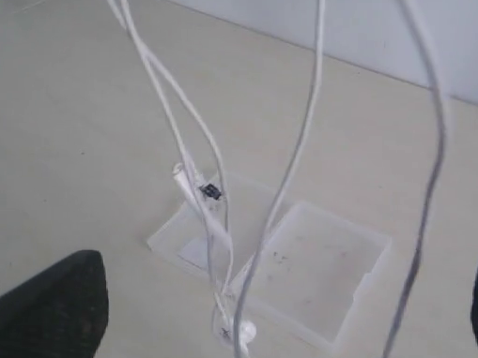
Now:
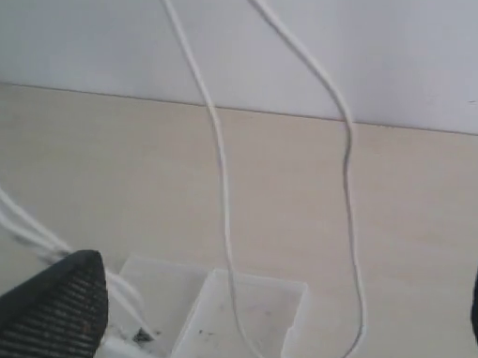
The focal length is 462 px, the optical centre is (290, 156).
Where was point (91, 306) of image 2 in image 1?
on the gripper
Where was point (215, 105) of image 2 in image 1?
[325, 56]
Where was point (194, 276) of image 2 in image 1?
[278, 203]
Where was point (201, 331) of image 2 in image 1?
[277, 252]
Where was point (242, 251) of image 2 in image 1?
[328, 193]
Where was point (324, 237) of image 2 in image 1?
[414, 202]
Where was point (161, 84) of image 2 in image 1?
[277, 21]
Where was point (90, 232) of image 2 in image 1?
[187, 139]
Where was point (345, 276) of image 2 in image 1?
[429, 243]
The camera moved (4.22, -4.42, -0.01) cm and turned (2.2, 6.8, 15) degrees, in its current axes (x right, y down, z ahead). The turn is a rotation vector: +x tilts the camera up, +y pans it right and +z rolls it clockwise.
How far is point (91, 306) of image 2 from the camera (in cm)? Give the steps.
Same point in image 1: it moves with the camera, so can't triangulate
Depth by eye ≈ 11.1 cm
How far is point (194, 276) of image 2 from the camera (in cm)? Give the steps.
Same point in image 1: (278, 203)
Lens distortion: small
With the camera's turn undone = (278, 203) rotated by (-2.2, -6.8, -15) degrees = (238, 230)
Parallax in y = 230 − 276 = -46 px
Pixels from centre = 230 − 156 = 74 px
Depth = (focal length × move down − pixels from centre × move ahead) ÷ parallax = (462 × (-4.42) − 74 × (-0.01)) ÷ (-46) = (-2042.04 − (-0.74)) ÷ (-46) = -2041.3 ÷ (-46) = 44.4 cm
